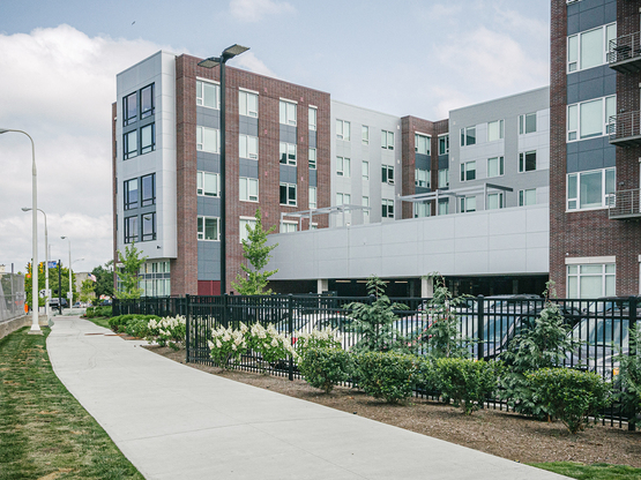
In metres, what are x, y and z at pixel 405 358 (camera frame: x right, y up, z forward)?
(1.30, -1.80, 9.33)

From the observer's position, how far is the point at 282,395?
10.6 m

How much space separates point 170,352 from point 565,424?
13.4 m

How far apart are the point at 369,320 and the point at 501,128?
3984cm

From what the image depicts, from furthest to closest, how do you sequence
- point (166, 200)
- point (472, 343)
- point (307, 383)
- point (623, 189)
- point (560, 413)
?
point (166, 200)
point (623, 189)
point (307, 383)
point (472, 343)
point (560, 413)

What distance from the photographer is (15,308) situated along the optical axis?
3737cm

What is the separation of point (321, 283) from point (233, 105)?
14984 mm

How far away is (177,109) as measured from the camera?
4549 cm

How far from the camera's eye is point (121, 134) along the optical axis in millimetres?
49699

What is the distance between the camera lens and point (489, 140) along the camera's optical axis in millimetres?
47944

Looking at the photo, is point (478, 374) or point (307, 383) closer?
point (478, 374)

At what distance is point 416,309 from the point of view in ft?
33.7

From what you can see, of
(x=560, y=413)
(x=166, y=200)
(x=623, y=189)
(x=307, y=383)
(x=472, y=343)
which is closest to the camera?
(x=560, y=413)

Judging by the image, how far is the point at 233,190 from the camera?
46.6m

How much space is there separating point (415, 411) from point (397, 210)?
5063 centimetres

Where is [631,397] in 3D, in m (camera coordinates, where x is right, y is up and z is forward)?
(3.79, -1.92, 7.43)

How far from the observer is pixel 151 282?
4839 cm

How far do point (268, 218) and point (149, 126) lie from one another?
11.3 meters

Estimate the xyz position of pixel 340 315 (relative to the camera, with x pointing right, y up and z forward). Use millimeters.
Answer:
(371, -1425, 11612)

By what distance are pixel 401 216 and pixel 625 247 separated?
107 feet

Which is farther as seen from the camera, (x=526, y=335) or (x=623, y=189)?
(x=623, y=189)

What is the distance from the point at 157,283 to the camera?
157 feet

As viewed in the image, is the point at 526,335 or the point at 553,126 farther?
the point at 553,126
